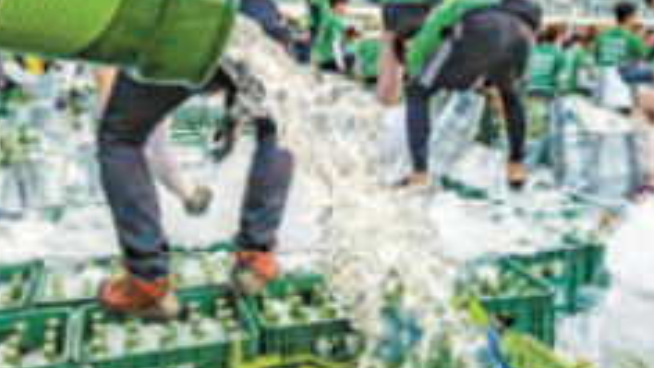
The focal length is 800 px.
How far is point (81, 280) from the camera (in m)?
2.772
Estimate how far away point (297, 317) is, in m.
2.229
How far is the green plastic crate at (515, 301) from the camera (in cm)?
237.7
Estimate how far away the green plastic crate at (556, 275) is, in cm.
305.3
